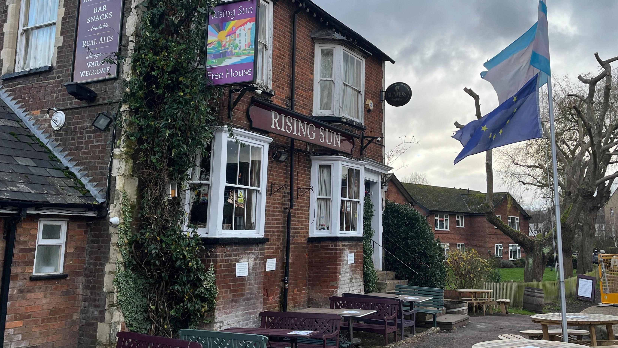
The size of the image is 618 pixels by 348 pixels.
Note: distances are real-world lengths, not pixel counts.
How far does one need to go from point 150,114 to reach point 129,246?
6.76ft

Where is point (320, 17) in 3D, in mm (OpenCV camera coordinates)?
(268, -3723, 11979)

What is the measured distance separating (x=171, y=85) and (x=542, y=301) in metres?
13.0

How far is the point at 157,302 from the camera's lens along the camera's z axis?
7.76 meters

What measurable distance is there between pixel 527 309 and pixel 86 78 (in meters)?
14.2

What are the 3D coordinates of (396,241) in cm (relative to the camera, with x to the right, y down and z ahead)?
(255, 198, 1463)

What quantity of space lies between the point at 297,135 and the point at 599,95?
19.8 meters

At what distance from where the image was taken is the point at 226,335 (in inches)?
258

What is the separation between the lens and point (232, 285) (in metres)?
8.49

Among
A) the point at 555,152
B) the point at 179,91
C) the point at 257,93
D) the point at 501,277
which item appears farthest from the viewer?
the point at 501,277

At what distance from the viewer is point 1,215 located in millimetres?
6559

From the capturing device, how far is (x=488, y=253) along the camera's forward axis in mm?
43620

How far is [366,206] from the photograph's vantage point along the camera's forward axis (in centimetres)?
1378

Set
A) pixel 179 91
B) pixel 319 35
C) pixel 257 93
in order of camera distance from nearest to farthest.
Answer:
pixel 179 91 → pixel 257 93 → pixel 319 35

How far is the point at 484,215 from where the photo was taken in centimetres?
4499

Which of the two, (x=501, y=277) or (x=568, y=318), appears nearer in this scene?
(x=568, y=318)

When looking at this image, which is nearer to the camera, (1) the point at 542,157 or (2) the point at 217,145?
(2) the point at 217,145

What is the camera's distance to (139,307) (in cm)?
761

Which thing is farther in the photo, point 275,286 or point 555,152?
point 275,286

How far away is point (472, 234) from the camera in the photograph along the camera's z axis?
45889 mm

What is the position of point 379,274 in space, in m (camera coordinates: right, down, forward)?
(1.94, 2.76, 13.74)

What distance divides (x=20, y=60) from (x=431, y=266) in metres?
11.2

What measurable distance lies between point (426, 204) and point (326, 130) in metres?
33.4
